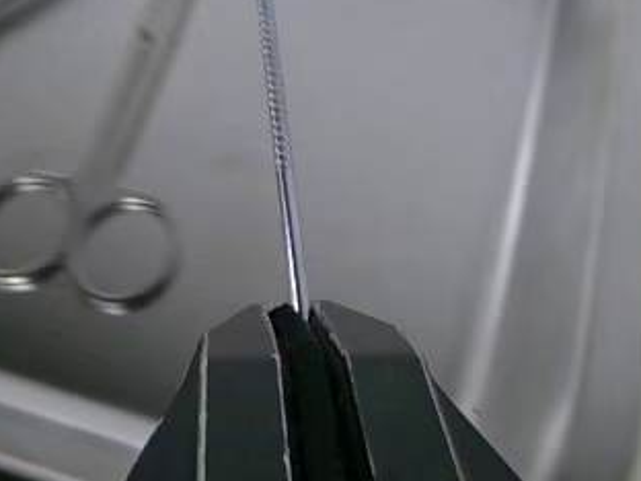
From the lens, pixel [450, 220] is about 17.7 centimeters away.
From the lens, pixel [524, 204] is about 18.1 centimeters away.
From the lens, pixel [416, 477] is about 6.3 centimeters away.
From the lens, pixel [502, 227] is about 17.7 centimeters away.
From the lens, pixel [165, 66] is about 19.8 centimeters away.
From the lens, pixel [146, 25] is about 20.6 centimeters away.
